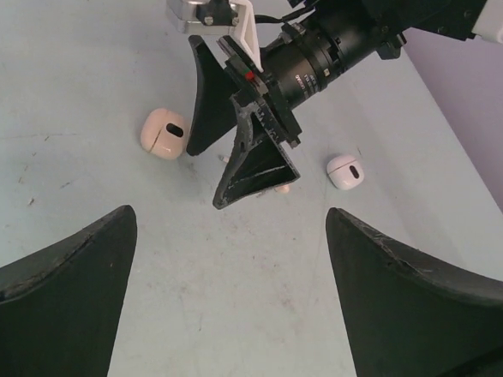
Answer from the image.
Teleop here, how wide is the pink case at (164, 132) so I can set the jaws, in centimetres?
approx. 4.6 cm

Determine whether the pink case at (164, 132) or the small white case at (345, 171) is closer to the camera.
the pink case

